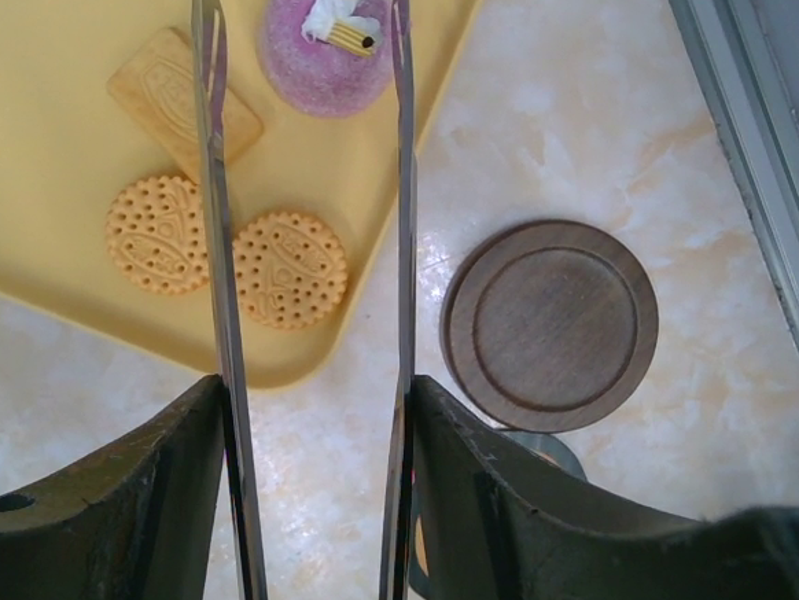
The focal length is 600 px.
The horizontal direction the pink cupcake seen at x=331, y=80 must move in the image to reach the brown coaster seen at x=549, y=308 is right.
Along the image's vertical axis, the pink cupcake seen at x=331, y=80 is displaced from the brown coaster seen at x=549, y=308 in this direction: up.
